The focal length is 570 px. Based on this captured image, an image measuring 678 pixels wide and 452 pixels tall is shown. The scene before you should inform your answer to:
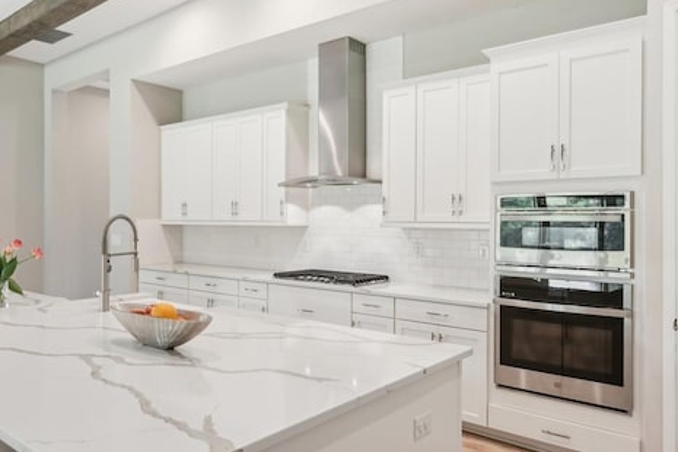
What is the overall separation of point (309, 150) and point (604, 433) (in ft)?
10.4

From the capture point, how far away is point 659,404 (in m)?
2.84

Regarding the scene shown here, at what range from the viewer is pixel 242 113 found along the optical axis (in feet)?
17.2

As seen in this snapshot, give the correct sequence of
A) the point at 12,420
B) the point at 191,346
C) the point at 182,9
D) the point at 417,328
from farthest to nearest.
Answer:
the point at 182,9, the point at 417,328, the point at 191,346, the point at 12,420

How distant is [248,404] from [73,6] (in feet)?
14.7

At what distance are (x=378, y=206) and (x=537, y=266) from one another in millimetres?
1657

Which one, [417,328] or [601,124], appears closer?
[601,124]

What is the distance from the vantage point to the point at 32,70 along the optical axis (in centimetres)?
698

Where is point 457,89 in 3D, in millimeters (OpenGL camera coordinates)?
(788, 918, -3866)

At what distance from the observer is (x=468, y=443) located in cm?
354

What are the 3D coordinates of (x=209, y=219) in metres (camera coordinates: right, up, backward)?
(-1.30, 0.07, -5.58)

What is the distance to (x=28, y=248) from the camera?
693 cm

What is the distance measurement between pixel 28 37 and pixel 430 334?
4.85 metres

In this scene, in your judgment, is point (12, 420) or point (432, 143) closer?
point (12, 420)

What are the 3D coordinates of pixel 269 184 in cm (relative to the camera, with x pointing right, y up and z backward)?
(-64, 38, -509)

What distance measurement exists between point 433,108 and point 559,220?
3.98 feet

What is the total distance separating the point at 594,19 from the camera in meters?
3.65

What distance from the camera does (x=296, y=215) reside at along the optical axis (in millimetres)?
5071

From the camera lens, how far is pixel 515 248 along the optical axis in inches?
135

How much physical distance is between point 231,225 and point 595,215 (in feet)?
11.2

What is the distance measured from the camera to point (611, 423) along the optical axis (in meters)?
3.12

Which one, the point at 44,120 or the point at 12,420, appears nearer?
the point at 12,420

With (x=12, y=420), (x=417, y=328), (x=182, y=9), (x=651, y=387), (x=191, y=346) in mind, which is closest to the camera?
(x=12, y=420)
